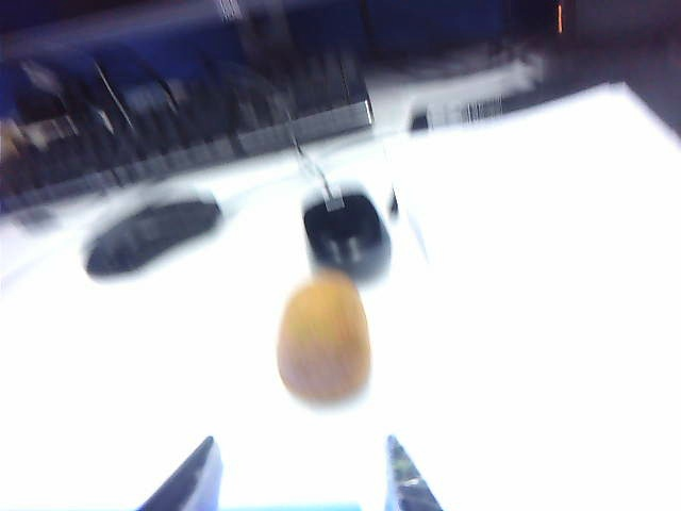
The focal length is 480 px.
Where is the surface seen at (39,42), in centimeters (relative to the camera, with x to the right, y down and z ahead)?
(-32.8, -22.7, 51.7)

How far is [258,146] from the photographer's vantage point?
1.599 ft

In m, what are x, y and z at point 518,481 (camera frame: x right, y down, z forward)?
(0.071, 0.094, 0.202)

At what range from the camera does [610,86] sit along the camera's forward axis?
44.1 centimetres

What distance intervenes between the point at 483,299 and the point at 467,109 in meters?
0.258

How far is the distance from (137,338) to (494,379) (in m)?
0.227

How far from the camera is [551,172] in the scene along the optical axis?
361 mm

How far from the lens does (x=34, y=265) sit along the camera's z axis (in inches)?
16.72

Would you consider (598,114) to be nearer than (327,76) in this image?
Yes

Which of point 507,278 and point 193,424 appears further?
point 507,278

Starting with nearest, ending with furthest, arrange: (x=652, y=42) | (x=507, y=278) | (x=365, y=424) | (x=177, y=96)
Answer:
(x=365, y=424)
(x=507, y=278)
(x=652, y=42)
(x=177, y=96)

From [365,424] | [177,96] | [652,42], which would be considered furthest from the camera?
[177,96]

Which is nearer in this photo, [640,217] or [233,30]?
[640,217]

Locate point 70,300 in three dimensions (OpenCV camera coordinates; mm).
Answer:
(-211, 36, 373)

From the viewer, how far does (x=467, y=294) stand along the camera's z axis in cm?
28.7

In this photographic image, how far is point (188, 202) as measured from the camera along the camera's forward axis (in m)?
0.404

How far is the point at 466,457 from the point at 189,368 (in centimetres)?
16.7

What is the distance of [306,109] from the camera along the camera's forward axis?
1.578 ft

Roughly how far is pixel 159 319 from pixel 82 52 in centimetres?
42.7

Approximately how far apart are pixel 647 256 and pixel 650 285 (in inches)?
0.97

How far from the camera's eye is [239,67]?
1.900 feet

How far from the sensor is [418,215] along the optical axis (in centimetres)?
35.9
